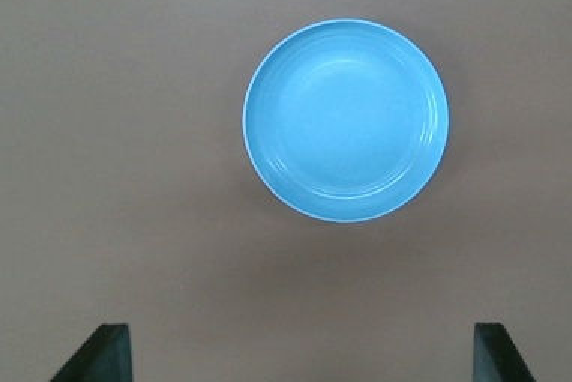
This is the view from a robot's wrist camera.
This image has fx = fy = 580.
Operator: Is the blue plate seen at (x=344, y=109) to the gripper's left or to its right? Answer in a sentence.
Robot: For the blue plate, it's right.
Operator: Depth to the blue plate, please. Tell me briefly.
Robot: Approximately 22.6 inches.
